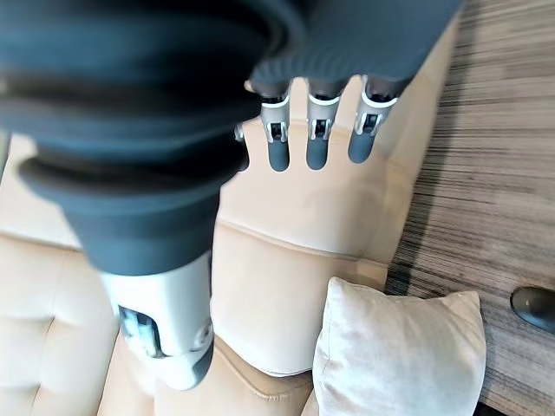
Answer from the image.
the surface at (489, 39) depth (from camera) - 61.4 cm
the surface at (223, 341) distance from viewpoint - 47.8 cm
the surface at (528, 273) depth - 50.4 cm
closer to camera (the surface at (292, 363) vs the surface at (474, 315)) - the surface at (292, 363)
